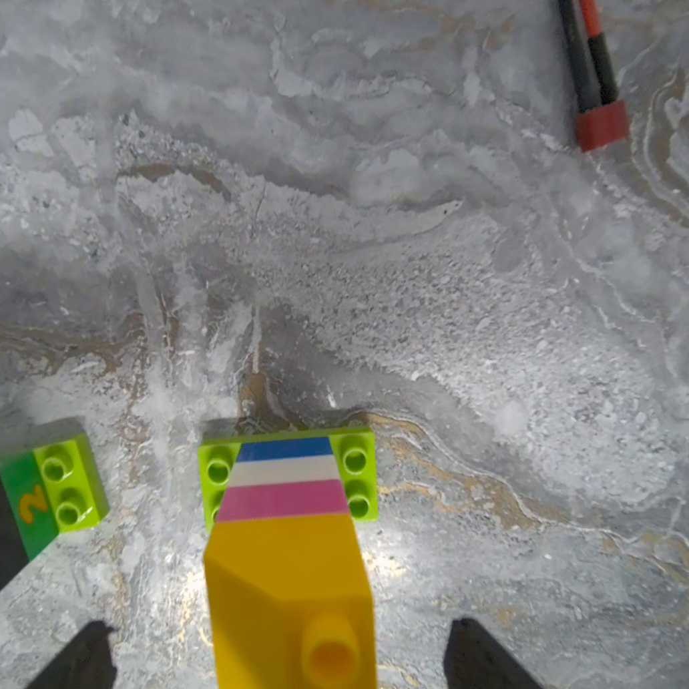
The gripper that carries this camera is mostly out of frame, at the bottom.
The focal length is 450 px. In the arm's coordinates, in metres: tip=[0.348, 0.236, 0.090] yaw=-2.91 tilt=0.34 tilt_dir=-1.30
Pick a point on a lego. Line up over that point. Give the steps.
Lego: at (292, 625)
Where the gripper would land: (287, 648)
Gap right in the picture: about 0.001 m
Gap up in the picture: about 0.017 m
Picture right, in the arm's axes = (cos(yaw), sin(yaw)) = (cos(-2.91), sin(-2.91)) = (-0.973, -0.230)
Picture up, in the arm's axes = (-sin(yaw), cos(yaw)) = (0.230, -0.973)
Move = gap right * picture right + gap up * picture up = 0.001 * (-0.973, -0.230) + 0.017 * (0.230, -0.973) = (0.003, -0.017) m
Goal = tip + move = (0.348, 0.236) + (0.003, -0.017) = (0.351, 0.219) m
Distance to move = sqrt(0.003^2 + (-0.017)^2) = 0.017 m
Lined up already (within 0.02 m)? 0.017 < 0.02, so yes
